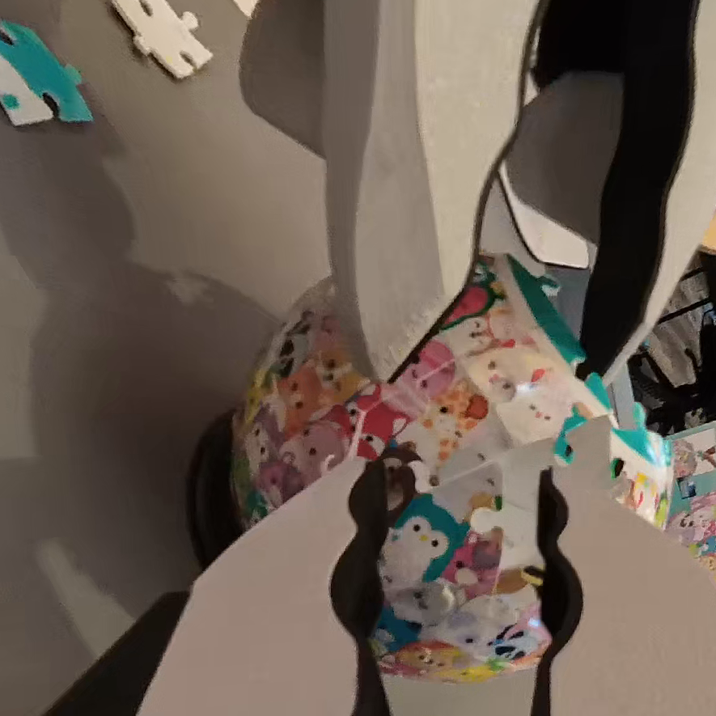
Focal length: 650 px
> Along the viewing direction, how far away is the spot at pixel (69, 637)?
Around 16.4 centimetres.
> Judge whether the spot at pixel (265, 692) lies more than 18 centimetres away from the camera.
Nope.
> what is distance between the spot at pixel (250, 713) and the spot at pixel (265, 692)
Around 0.3 centimetres.
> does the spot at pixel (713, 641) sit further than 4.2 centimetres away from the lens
Yep.
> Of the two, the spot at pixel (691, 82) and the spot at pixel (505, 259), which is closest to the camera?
The spot at pixel (691, 82).
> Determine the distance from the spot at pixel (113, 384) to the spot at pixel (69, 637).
Around 7.4 centimetres.
